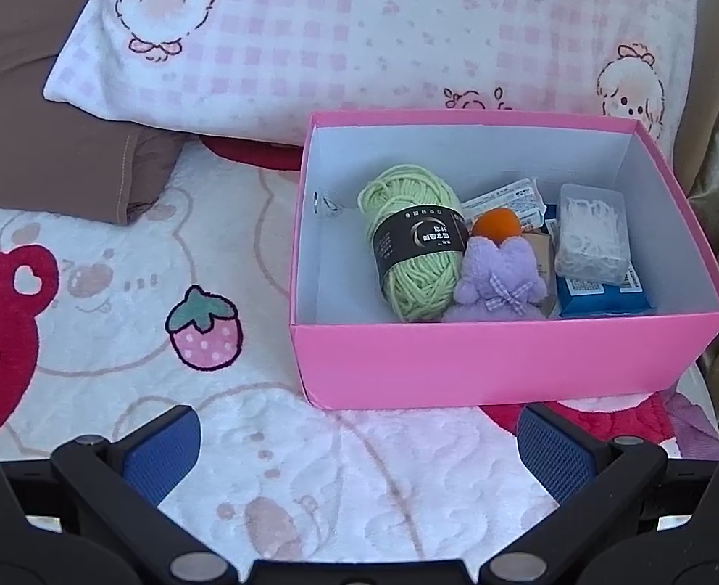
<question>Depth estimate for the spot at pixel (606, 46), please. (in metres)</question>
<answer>0.461 metres</answer>
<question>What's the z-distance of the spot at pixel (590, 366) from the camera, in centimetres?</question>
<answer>33.3 centimetres</answer>
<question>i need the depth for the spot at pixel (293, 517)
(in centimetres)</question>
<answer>33.0 centimetres</answer>
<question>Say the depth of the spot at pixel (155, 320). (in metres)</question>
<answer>0.431 metres</answer>
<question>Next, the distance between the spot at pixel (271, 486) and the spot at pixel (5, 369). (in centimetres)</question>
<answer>26.6 centimetres</answer>
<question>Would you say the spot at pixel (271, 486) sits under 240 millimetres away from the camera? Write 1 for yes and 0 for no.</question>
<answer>0</answer>
